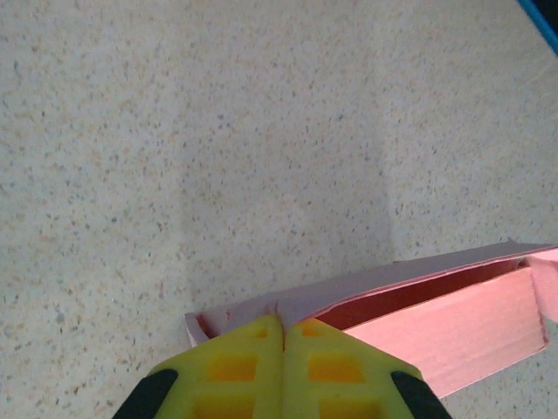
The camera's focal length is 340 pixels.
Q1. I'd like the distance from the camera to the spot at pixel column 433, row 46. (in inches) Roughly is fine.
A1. About 15 inches.

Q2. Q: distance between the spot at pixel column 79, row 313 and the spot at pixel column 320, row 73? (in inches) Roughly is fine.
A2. About 11 inches.

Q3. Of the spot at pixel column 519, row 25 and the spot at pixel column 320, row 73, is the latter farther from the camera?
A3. No.

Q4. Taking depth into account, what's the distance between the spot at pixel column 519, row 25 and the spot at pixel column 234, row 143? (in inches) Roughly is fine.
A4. About 18 inches.

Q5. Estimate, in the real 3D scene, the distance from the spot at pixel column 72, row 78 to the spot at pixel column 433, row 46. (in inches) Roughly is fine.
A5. About 15 inches.

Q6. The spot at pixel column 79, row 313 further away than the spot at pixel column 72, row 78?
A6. No.

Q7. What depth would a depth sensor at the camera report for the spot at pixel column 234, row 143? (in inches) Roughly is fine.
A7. About 10 inches.

